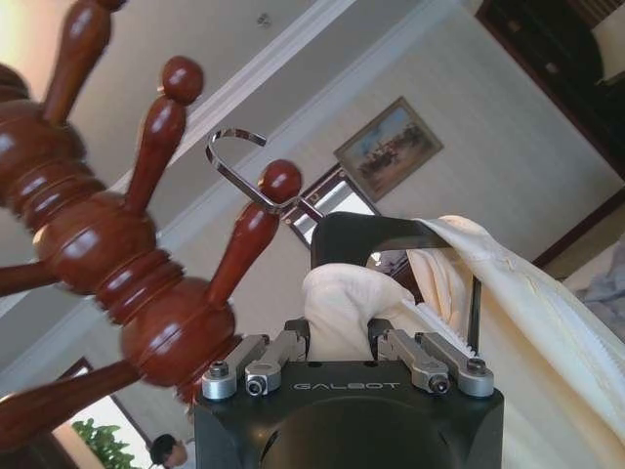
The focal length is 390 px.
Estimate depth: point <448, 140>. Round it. 346cm.
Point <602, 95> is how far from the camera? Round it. 313cm.
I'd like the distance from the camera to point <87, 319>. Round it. 367cm.
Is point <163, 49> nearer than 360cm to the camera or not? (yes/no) Yes.
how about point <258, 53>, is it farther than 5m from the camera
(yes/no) No.
